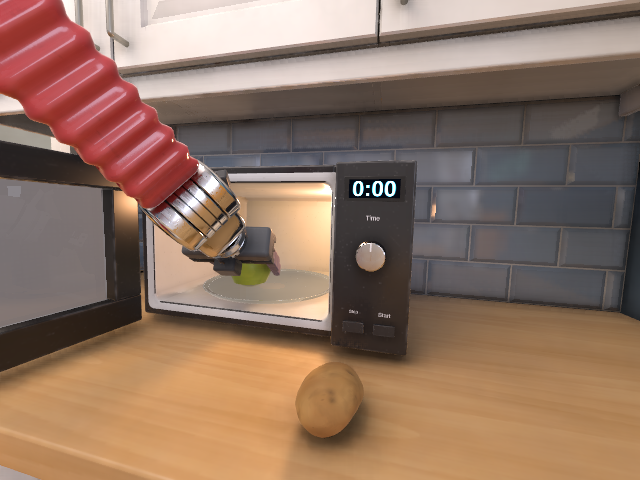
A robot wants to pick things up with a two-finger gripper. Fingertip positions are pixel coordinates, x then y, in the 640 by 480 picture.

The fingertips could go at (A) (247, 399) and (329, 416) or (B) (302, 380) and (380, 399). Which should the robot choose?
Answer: B

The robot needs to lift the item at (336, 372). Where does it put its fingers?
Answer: [[293, 395], [371, 412]]

